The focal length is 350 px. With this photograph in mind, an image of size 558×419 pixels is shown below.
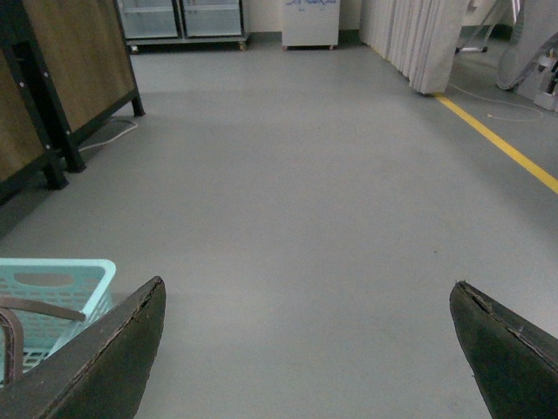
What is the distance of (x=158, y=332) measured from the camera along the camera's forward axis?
0.307ft

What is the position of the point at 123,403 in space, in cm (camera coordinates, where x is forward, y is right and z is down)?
(7.8, -3.5, 4.3)

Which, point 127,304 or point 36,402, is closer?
point 36,402

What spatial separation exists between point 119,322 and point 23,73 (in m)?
1.40

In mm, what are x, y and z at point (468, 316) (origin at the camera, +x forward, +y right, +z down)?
(90, 50, 27)

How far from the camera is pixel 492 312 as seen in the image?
82 mm

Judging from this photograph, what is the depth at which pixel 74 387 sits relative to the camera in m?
0.06

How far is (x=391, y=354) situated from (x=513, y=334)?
2.201ft

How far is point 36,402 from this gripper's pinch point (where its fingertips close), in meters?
0.07

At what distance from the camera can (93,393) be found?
6.7 centimetres

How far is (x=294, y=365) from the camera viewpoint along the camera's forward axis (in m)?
0.67

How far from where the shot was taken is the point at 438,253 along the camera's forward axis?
2.983 feet

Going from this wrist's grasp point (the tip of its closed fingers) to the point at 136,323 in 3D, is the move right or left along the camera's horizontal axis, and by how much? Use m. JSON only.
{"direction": "left", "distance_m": 0.041}

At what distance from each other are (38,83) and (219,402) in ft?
3.84

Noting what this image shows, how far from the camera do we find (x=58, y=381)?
0.204ft

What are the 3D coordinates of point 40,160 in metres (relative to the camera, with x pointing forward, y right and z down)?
(1.172, -0.814, -0.183)

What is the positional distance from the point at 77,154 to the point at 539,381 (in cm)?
153.7

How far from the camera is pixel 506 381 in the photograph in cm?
7.8

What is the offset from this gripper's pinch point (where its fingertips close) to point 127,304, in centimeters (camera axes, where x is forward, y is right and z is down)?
(-1.7, -4.4, -0.1)

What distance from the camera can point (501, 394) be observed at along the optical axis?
80 millimetres

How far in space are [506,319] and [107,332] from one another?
0.09 m

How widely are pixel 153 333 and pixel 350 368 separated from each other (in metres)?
0.65

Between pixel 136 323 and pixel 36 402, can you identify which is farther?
pixel 136 323
